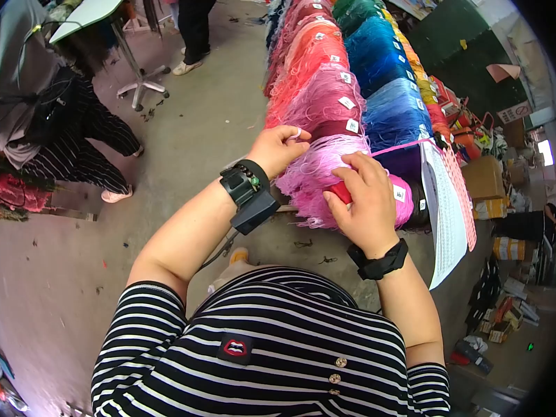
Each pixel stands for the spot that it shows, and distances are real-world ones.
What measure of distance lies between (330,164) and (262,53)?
212.8 cm

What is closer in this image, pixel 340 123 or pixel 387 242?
pixel 387 242

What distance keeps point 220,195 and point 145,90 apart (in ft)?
5.323

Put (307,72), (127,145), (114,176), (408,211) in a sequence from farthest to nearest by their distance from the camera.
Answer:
(127,145) > (114,176) > (307,72) > (408,211)

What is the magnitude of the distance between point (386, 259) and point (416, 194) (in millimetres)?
160

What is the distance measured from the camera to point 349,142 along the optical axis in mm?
329

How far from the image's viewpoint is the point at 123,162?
1167 mm

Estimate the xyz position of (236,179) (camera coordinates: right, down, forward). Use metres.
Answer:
(-0.060, -0.042, 0.301)

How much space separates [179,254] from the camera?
0.886 ft

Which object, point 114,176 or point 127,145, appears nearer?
point 114,176

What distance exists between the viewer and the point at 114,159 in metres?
1.146

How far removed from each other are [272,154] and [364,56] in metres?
0.518

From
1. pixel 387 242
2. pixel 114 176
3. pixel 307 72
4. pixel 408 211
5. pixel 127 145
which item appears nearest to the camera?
pixel 387 242

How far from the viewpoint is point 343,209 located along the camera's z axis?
30.0cm

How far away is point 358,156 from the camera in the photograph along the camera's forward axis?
29.5 cm

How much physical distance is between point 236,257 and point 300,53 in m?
1.119

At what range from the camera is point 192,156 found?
128.0 centimetres

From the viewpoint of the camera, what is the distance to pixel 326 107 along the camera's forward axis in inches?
14.11

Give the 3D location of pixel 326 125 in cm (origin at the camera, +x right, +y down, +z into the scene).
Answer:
(9.0, -15.0, 36.2)

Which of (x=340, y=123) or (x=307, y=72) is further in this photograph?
(x=307, y=72)

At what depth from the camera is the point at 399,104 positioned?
0.405 meters

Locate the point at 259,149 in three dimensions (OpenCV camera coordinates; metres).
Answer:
(-0.028, -0.090, 0.320)

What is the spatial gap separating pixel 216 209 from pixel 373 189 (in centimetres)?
22.0
